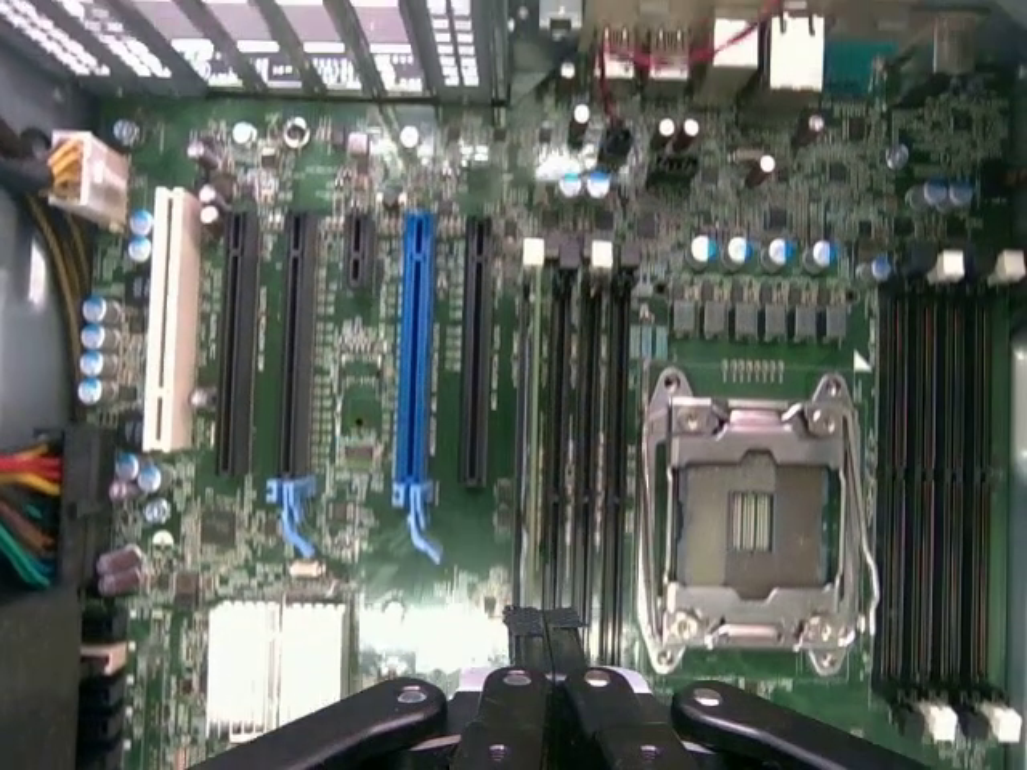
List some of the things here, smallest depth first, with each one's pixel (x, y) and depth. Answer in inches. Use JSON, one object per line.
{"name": "red wire", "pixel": [697, 56], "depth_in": 8.2}
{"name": "silver heatsink", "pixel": [270, 666], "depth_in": 8.2}
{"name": "white expansion slot", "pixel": [175, 268], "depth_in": 8.2}
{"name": "blue expansion slot", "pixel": [411, 482], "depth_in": 8.3}
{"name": "black expansion slot", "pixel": [360, 233], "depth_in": 8.4}
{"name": "black expansion slot", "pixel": [300, 233], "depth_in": 8.5}
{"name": "black memory slot", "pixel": [886, 653], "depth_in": 8.5}
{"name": "black expansion slot", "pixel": [241, 278], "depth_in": 8.6}
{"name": "black memory slot", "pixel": [554, 499], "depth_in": 8.6}
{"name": "black memory slot", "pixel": [978, 510], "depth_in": 8.6}
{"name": "black expansion slot", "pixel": [477, 302], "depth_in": 8.6}
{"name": "black memory slot", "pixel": [617, 397], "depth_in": 8.7}
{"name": "black memory slot", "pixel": [588, 403], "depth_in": 8.7}
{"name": "black memory slot", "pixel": [525, 405], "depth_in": 8.7}
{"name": "green motherboard", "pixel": [434, 347], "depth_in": 8.7}

